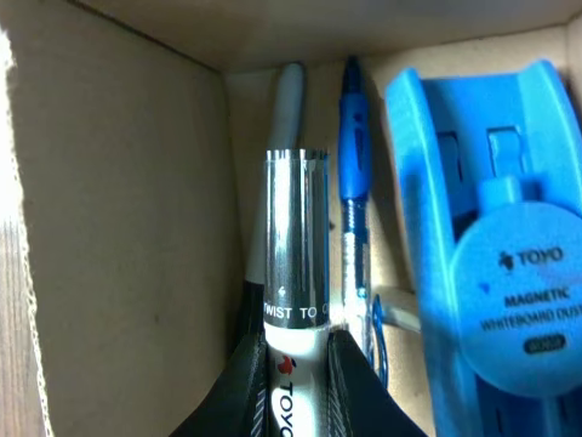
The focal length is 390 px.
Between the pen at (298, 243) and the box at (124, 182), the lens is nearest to the pen.
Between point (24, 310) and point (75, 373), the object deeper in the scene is point (24, 310).
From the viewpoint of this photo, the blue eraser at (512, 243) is 109 mm away.
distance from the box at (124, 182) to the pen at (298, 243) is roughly 56 mm
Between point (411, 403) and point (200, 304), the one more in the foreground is point (200, 304).
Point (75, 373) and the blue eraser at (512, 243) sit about 118 mm from each other.
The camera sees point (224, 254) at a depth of 159 mm.
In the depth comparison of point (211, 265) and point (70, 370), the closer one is point (70, 370).
